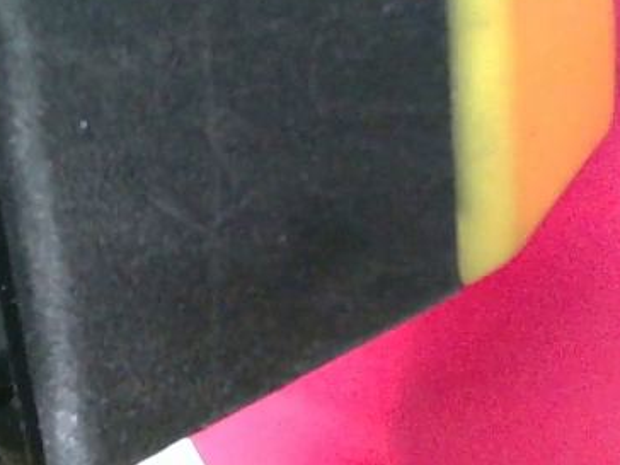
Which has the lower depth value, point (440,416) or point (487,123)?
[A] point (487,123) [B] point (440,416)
[A]
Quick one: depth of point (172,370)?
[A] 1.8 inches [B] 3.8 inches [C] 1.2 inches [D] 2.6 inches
[A]
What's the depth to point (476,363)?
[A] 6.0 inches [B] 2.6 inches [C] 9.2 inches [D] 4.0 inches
[D]
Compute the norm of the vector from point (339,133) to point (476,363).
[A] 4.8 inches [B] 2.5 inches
[B]
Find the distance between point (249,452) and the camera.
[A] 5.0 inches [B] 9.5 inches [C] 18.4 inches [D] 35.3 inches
[A]
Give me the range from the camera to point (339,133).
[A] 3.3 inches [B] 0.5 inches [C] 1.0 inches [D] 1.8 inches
[D]
